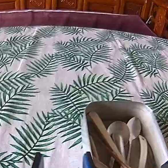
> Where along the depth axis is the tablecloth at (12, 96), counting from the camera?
34.7cm
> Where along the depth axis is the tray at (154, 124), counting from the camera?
28.1cm
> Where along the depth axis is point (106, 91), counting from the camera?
39.9cm
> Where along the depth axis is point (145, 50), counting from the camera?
59.7cm
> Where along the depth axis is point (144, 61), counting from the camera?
53.7cm
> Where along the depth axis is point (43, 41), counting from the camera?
54.4cm
